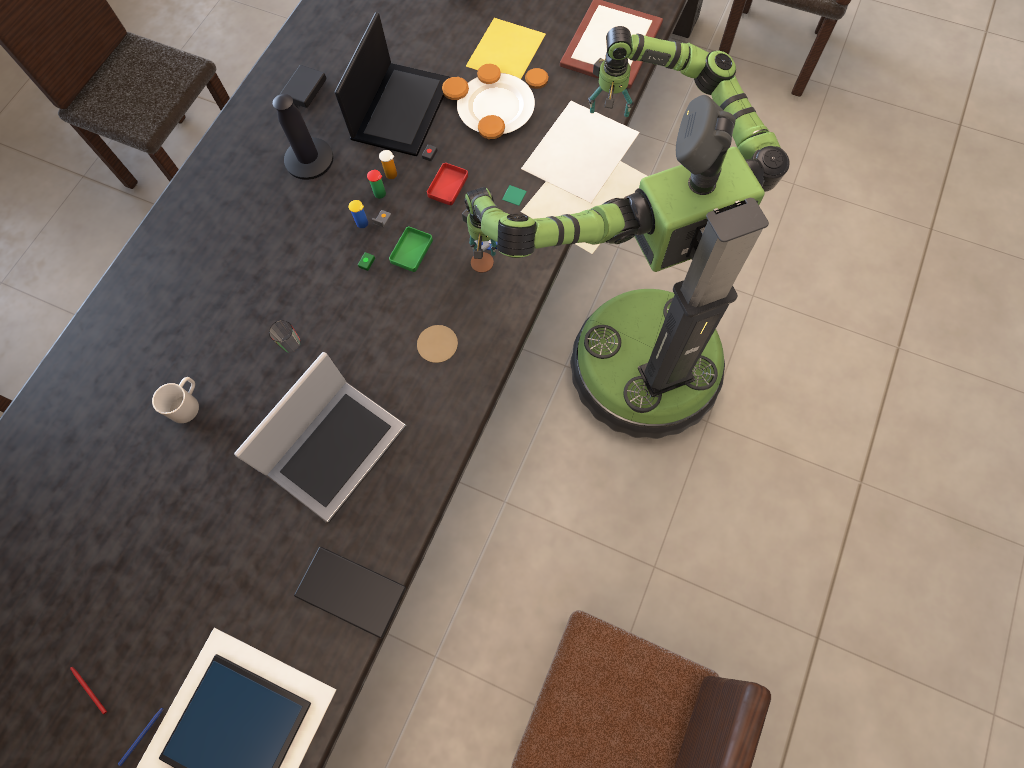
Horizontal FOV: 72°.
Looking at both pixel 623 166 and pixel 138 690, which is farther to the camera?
pixel 623 166

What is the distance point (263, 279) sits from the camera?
2.171 metres

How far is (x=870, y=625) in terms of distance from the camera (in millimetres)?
2478

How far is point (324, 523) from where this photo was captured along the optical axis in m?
1.900

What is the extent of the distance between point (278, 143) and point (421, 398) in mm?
1043

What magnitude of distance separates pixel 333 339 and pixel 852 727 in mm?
2121

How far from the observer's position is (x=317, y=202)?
226.4cm

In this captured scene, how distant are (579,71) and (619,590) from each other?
1.820 meters

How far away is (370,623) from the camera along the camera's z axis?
5.889 feet

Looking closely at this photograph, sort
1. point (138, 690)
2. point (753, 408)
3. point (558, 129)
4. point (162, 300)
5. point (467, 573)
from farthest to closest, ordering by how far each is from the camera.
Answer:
point (753, 408), point (467, 573), point (558, 129), point (162, 300), point (138, 690)

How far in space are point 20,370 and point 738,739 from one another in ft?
9.841

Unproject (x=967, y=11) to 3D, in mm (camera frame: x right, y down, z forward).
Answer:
(2221, -1817, 3449)

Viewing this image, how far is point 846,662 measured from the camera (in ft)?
7.999

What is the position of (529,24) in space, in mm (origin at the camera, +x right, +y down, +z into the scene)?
(62, -1272, 2502)

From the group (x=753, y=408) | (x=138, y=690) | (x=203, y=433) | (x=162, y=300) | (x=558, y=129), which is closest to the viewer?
(x=138, y=690)

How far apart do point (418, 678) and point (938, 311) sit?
2.493m

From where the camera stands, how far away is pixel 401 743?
7.847 feet

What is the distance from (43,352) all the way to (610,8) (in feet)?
8.632

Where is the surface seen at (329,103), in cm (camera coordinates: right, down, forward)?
(-62.1, -95.4, 240.5)

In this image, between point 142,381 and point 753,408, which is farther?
point 753,408

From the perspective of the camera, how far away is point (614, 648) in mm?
2020

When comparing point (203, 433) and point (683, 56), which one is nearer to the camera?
point (683, 56)

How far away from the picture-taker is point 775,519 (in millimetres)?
2617
